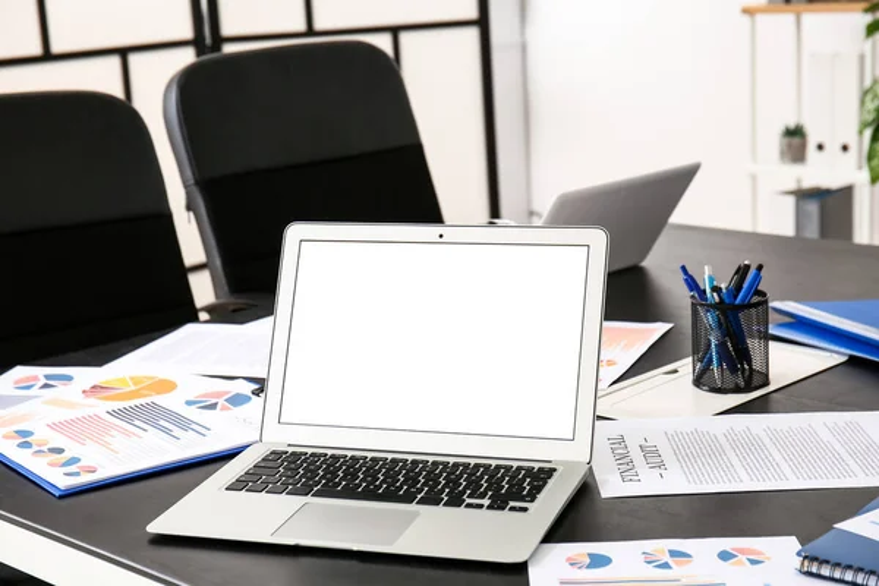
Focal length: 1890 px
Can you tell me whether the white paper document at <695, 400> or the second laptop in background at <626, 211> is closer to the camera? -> The white paper document
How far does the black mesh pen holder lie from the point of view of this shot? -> 6.4 feet
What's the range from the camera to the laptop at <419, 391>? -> 5.9 feet
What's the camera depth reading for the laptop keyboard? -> 5.7 feet
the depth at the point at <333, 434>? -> 6.0 feet
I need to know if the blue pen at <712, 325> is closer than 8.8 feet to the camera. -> Yes
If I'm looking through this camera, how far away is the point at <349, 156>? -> 9.3 feet
